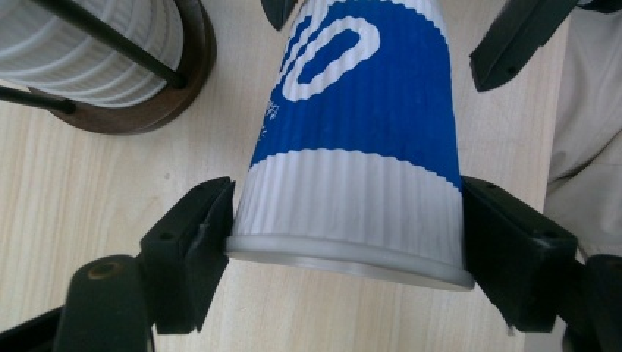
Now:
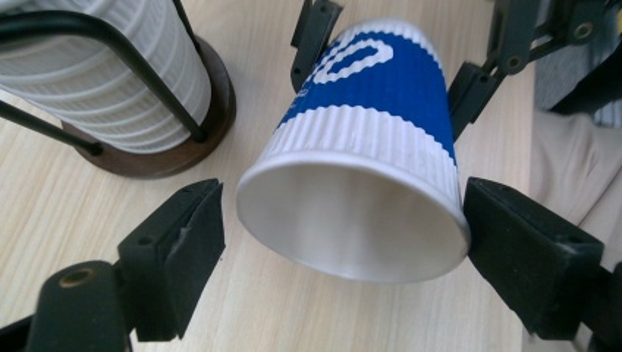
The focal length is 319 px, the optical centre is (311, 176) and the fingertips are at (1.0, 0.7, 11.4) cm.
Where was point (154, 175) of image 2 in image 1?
[137, 130]
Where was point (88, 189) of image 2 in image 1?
[73, 151]
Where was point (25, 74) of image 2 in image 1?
out of view
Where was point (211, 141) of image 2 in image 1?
[192, 86]
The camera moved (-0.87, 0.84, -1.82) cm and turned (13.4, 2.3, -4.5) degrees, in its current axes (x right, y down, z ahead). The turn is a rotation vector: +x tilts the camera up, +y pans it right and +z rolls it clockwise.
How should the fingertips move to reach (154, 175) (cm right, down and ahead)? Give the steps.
Same point in image 1: (137, 130)
Lens distortion: small
Without the rotation = (137, 130) rotated by (-13.4, -2.3, 4.5) degrees = (123, 191)
Disparity in x = 123 - 154 = -31 px
Pixels from centre = 123 - 311 = -188 px
Depth = (focal length * move right - pixels from centre * move ahead) / disparity = (319 * (-0.87) - (-188) * (-1.82)) / (-31) = (-277.53 - 342.16) / (-31) = -619.69 / (-31) = 20.0 cm
Right of the camera = (x - centre x) * depth / focal length = (154 - 311) * 20.0 / 319 = -9.8 cm
Down from the camera = (y - centre y) * depth / focal length = (175 - 176) * 20.0 / 319 = -0.1 cm
Offset = (right, down, depth) - fingertips = (-9.8, -0.1, 20.0) - (1.0, 0.7, 11.4) = (-10.8, -0.8, 8.6) cm
Between the fingers? no
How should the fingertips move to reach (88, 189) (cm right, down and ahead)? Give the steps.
Same point in image 1: (73, 151)
Lens distortion: small
Without the rotation = (73, 151) rotated by (-13.4, -2.3, 4.5) degrees = (52, 206)
Disparity in x = 52 - 88 = -36 px
Pixels from centre = 52 - 311 = -259 px
Depth = (focal length * move right - pixels from centre * move ahead) / disparity = (319 * (-0.87) - (-259) * (-1.82)) / (-36) = (-277.53 - 471.38) / (-36) = -748.91 / (-36) = 20.8 cm
Right of the camera: about -14.7 cm
Down from the camera: about 0.9 cm
Offset = (right, down, depth) - fingertips = (-14.7, 0.9, 20.8) - (1.0, 0.7, 11.4) = (-15.7, 0.2, 9.4) cm
Between the fingers? no
